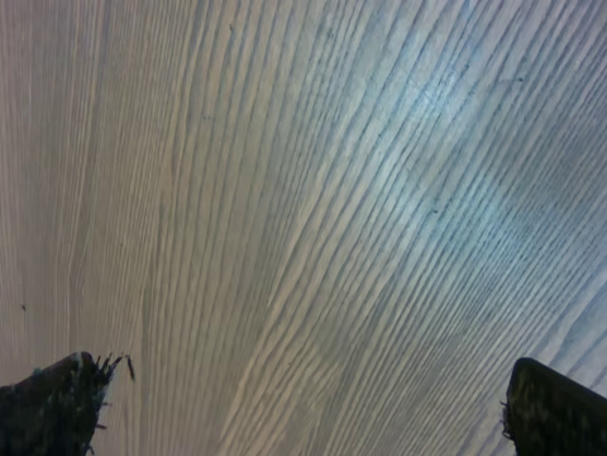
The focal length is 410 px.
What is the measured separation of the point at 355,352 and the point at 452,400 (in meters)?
0.069

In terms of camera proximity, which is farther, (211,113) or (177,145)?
(177,145)

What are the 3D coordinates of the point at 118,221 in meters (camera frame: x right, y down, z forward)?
(-0.167, -0.006, 0.372)

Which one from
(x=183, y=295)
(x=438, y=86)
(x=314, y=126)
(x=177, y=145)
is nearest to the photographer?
(x=438, y=86)

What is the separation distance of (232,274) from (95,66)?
0.200 m

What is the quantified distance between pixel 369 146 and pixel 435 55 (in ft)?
0.197

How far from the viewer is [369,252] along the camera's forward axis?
263mm

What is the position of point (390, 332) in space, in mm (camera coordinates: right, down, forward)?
(58, 70, 273)

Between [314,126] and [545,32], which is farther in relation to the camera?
[314,126]

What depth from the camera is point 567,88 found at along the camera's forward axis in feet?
0.623

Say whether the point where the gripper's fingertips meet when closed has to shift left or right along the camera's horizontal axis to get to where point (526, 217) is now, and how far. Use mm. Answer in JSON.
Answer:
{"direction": "right", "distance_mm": 116}

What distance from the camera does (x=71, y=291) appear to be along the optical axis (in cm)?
44.4

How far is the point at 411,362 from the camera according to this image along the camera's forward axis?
27.2 cm

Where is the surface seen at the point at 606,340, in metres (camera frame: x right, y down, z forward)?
(0.161, 0.059, 0.213)

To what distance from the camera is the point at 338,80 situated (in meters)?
0.241

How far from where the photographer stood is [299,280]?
0.296 m

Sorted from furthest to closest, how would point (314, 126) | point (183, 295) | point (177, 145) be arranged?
point (183, 295) → point (177, 145) → point (314, 126)

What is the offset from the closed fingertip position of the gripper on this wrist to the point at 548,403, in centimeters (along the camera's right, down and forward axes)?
(4.7, 0.1, -1.4)

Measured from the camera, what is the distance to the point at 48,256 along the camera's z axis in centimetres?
44.5

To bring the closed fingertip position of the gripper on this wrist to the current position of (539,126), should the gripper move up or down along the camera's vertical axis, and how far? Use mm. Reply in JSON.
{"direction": "up", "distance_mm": 85}

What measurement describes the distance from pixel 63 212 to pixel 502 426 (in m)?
0.418

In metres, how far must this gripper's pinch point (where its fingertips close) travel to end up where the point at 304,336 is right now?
0.219

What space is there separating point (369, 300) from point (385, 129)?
0.112m

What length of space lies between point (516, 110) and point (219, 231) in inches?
8.51

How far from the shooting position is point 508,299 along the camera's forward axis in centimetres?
23.0

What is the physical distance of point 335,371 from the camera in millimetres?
305

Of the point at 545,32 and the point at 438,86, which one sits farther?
the point at 438,86
